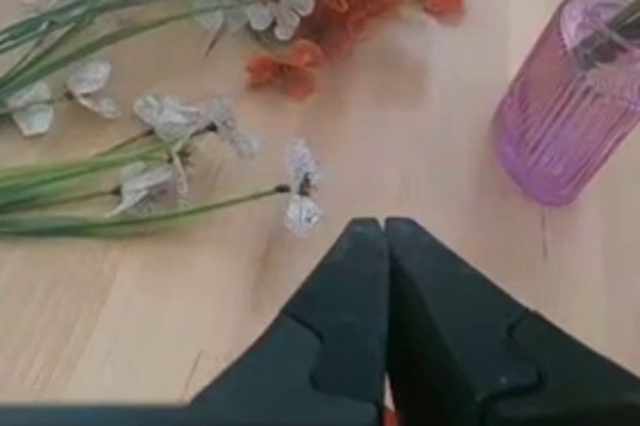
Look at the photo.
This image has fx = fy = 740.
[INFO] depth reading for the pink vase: 11.2 inches
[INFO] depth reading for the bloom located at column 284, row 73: 13.5 inches
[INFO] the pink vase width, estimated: 1.9 inches
